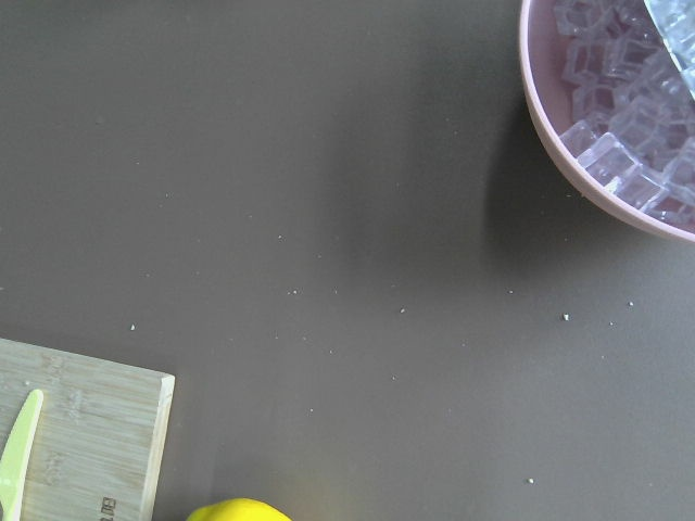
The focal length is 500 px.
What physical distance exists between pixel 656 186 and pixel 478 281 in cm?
11.0

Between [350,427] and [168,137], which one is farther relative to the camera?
[168,137]

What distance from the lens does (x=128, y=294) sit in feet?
1.191

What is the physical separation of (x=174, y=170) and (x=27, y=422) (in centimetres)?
20.2

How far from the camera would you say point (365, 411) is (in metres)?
0.322

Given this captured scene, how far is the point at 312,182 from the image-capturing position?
0.344m

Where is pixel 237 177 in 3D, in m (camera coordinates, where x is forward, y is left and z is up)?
(0.356, 0.079, 0.058)

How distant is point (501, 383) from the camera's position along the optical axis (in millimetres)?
308

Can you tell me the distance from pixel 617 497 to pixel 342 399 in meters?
0.170

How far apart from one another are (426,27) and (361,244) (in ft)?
0.504

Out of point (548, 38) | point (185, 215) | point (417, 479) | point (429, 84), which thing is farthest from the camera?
point (185, 215)

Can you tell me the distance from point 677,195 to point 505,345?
0.406 ft

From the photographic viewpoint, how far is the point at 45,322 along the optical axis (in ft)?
1.225

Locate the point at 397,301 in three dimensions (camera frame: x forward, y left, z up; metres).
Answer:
(0.325, -0.032, -0.027)

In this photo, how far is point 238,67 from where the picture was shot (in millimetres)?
364

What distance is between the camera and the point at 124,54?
0.384 meters

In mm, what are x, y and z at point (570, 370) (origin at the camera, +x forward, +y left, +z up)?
(301, -133, -67)

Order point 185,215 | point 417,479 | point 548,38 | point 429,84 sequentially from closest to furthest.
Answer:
point 548,38, point 417,479, point 429,84, point 185,215

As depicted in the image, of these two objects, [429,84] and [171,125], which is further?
[171,125]

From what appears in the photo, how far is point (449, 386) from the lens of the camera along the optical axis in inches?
12.36

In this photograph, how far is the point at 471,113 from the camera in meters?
0.328

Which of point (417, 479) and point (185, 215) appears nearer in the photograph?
point (417, 479)

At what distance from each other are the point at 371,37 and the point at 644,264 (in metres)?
0.229
